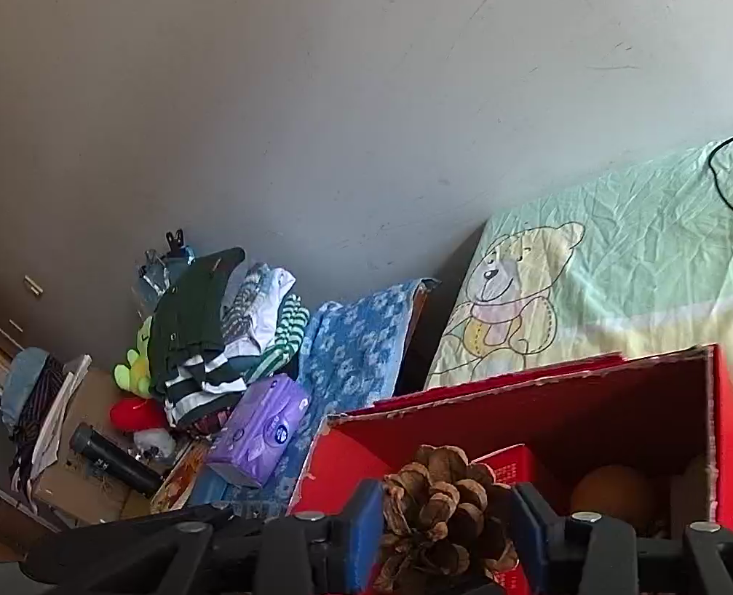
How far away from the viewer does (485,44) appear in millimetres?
545

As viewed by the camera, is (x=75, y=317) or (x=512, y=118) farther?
(x=75, y=317)

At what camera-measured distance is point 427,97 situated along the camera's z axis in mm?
625

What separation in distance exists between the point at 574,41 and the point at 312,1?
0.302 metres

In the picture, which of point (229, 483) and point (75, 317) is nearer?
point (229, 483)

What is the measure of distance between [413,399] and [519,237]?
13.54 inches

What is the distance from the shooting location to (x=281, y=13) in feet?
1.985

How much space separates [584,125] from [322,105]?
13.06 inches

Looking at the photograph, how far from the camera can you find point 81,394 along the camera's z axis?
43.82 inches

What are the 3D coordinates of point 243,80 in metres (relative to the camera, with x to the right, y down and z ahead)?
(-0.176, -0.302, 0.703)

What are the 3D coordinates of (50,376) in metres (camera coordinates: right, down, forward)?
(-0.766, 0.162, 1.142)

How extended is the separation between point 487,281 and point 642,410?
355 millimetres

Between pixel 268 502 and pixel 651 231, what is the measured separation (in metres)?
0.521

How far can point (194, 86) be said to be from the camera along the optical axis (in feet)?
2.416

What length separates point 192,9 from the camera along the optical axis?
63.9cm

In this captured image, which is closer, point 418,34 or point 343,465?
point 343,465

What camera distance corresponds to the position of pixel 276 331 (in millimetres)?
812

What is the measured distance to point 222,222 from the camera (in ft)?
3.094

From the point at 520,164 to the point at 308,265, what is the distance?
1.395 feet

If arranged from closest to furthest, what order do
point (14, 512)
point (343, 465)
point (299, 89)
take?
point (343, 465), point (299, 89), point (14, 512)

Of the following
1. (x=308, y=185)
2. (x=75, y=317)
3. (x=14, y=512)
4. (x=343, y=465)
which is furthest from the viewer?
(x=14, y=512)

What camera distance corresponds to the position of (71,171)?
0.999 meters

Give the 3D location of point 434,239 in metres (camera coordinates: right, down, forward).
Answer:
(0.098, -0.085, 0.787)
